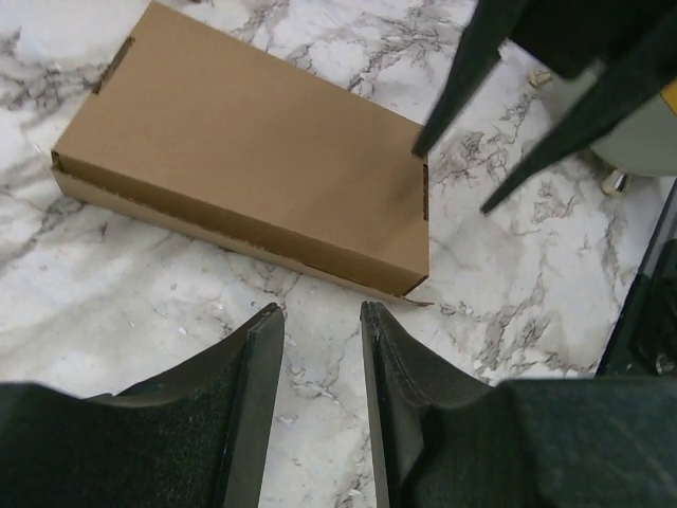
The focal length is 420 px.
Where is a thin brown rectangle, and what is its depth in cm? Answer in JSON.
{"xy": [254, 149], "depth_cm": 23.1}
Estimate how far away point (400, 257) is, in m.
0.24
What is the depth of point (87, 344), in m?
0.19
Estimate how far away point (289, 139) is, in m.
0.24
